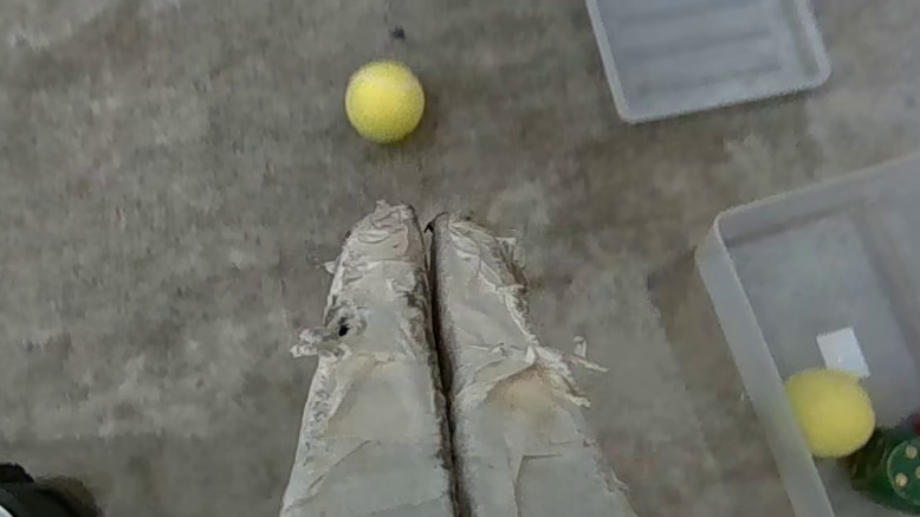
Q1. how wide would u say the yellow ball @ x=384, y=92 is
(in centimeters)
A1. 6.5

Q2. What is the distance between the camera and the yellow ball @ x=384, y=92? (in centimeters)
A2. 62.6

